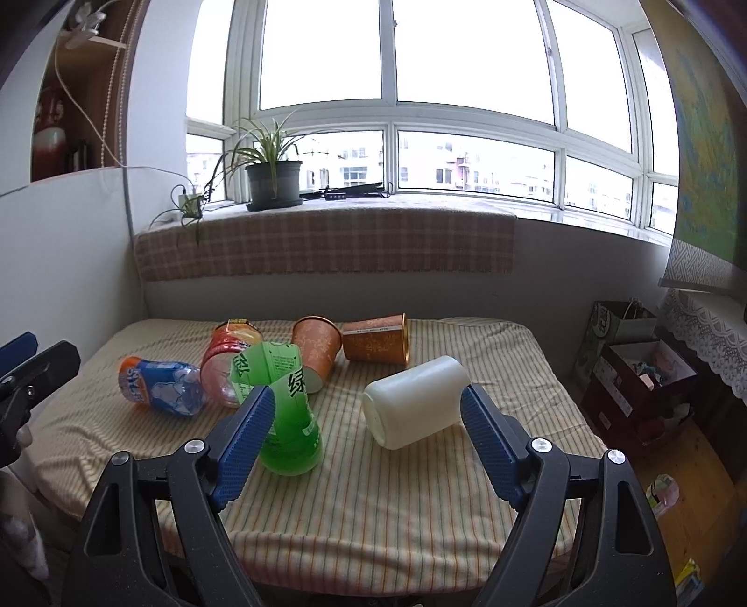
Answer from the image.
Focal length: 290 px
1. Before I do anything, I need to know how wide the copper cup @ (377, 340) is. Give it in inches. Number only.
2.3
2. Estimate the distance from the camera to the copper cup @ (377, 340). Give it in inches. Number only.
14.7
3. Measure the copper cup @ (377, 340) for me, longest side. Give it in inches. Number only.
3.5
